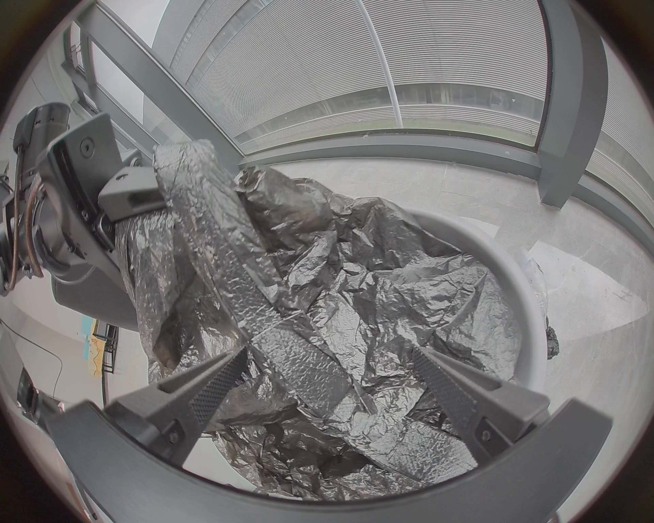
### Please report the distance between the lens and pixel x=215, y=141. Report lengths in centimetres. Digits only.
83.0

